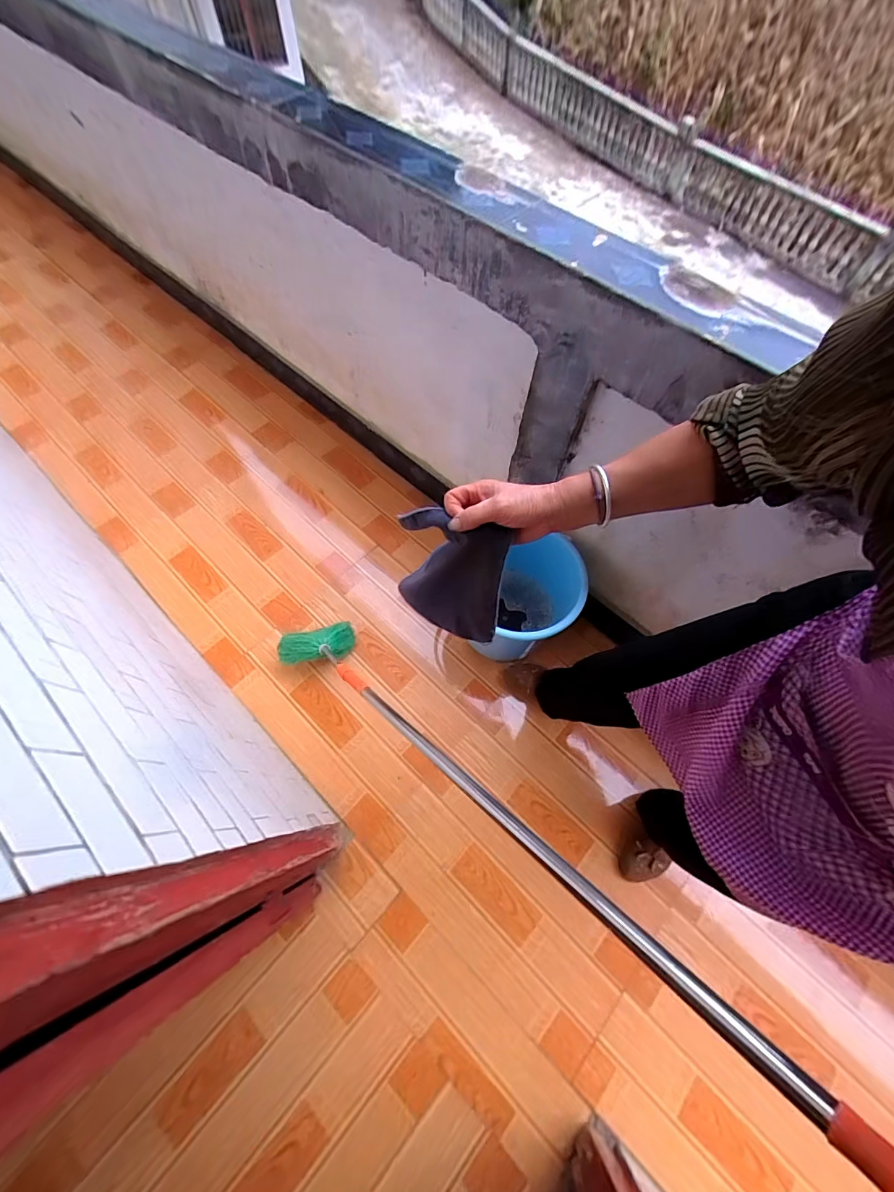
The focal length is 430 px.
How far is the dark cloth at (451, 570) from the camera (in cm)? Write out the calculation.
Opposite edges: (443, 508), (443, 631)
Actual size ≈ 16.9 cm
Size in pixels = 631 - 508 = 123 px
Depth = focal length * actual size / size in pixels = 430 * 16.9 / 123 = 59.1 cm
